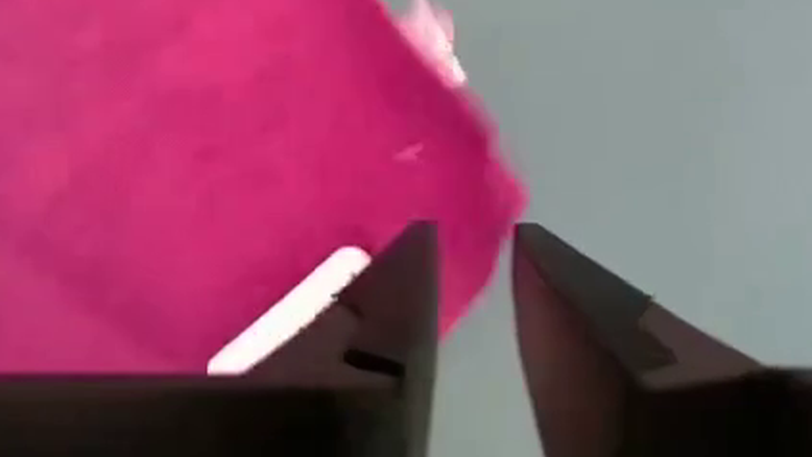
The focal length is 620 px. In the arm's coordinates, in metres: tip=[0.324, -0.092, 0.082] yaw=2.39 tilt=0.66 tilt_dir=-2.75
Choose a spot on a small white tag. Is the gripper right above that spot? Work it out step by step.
Small white tag: at (285, 315)
Going straight down, the gripper lands at: (367, 264)
Gap right in the image ≈ -0.023 m
Gap up in the image ≈ -0.013 m
Image right, in the arm's axes = (cos(yaw), sin(yaw)) = (cos(2.39), sin(2.39)) = (-0.731, 0.683)
Image up, in the arm's axes = (-sin(yaw), cos(yaw)) = (-0.683, -0.731)
Move = gap right · image right + gap up · image up = -0.023 · (-0.731, 0.683) + (-0.013) · (-0.683, -0.731) = (0.026, -0.006) m
New position = tip + move = (0.324, -0.092) + (0.026, -0.006) = (0.350, -0.098) m
Length of the move = √(0.026² + (-0.006)²) = 0.027 m
Lined up (within 0.02 m)? 0.027 ≥ 0.02, so no
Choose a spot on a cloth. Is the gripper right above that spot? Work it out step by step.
Cloth: at (119, 95)
Going straight down, the gripper lands at: (367, 264)
Gap right in the image ≈ -0.070 m
Gap up in the image ≈ 0.043 m
Image right, in the arm's axes = (cos(yaw), sin(yaw)) = (cos(2.39), sin(2.39)) = (-0.731, 0.683)
Image up, in the arm's axes = (-sin(yaw), cos(yaw)) = (-0.683, -0.731)
Move = gap right · image right + gap up · image up = -0.070 · (-0.731, 0.683) + 0.043 · (-0.683, -0.731) = (0.022, -0.079) m
New position = tip + move = (0.324, -0.092) + (0.022, -0.079) = (0.346, -0.171) m
Length of the move = √(0.022² + (-0.079)²) = 0.082 m
Lined up (within 0.02 m)? 0.082 ≥ 0.02, so no
